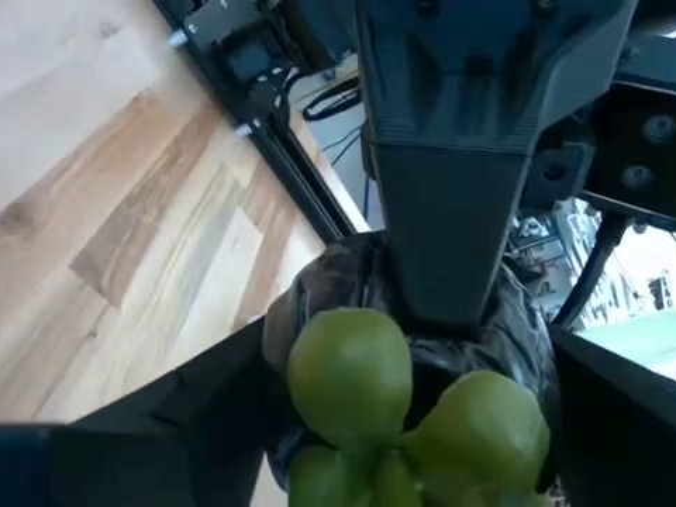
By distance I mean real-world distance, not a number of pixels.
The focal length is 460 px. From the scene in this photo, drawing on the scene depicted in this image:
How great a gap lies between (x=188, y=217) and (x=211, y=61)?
180 mm

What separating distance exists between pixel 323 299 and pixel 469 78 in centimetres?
4.7

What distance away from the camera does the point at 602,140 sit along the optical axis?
0.500 ft

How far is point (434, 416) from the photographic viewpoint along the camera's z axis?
0.069m

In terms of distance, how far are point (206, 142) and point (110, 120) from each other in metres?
0.110

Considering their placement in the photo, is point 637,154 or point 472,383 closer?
point 472,383

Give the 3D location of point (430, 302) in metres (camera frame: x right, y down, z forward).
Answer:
(0.016, 0.008, 0.079)

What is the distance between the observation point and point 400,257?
7.8 cm

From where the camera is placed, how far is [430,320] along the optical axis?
79mm

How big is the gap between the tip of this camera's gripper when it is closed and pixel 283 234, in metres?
0.418

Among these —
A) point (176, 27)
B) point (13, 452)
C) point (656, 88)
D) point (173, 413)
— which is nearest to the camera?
point (13, 452)

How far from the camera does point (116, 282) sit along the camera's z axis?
11.68 inches

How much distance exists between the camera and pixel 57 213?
27.5cm

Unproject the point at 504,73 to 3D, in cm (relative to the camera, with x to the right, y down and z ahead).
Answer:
(2.9, -3.1, 7.9)

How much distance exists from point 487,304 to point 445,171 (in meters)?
0.026

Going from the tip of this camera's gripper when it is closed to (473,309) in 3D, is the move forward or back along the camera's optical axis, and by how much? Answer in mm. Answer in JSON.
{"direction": "back", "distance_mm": 30}

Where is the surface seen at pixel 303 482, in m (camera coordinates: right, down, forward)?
(-0.005, 0.035, 0.071)

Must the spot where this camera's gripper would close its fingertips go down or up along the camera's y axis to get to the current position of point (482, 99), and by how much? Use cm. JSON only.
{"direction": "up", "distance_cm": 4.6}

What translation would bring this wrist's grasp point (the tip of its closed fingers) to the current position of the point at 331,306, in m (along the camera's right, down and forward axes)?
(-0.016, -0.010, -0.027)

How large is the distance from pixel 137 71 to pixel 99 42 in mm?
35

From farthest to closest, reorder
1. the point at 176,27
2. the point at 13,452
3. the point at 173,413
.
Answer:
the point at 176,27 > the point at 173,413 > the point at 13,452

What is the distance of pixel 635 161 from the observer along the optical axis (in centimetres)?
15.0

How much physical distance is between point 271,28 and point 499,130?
443mm

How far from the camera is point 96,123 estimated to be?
32.7 centimetres

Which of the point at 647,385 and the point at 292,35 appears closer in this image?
the point at 647,385

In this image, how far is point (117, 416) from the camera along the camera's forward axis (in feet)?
0.203

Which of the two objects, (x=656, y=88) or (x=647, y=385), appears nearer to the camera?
(x=647, y=385)
